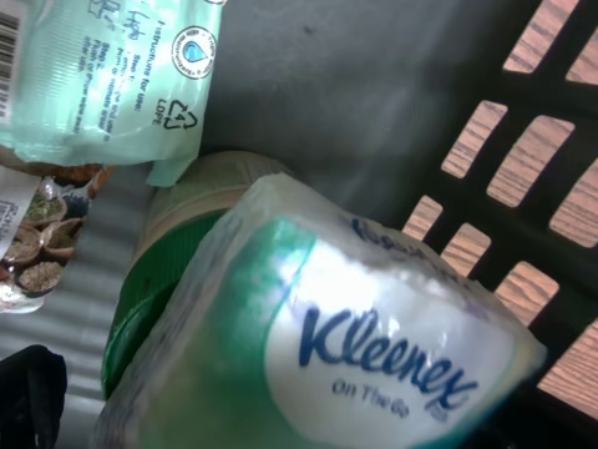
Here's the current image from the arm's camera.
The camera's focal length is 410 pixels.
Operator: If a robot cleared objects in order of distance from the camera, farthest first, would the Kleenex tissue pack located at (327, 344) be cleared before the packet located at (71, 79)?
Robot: no
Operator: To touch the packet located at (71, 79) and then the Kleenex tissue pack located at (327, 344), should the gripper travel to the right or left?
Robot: right
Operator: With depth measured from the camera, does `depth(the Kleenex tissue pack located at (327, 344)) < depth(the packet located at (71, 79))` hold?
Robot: yes
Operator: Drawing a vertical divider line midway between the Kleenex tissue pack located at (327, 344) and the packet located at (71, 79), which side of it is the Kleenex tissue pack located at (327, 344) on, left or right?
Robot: right
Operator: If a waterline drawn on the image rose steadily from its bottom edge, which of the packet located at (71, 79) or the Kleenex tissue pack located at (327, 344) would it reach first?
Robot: the Kleenex tissue pack
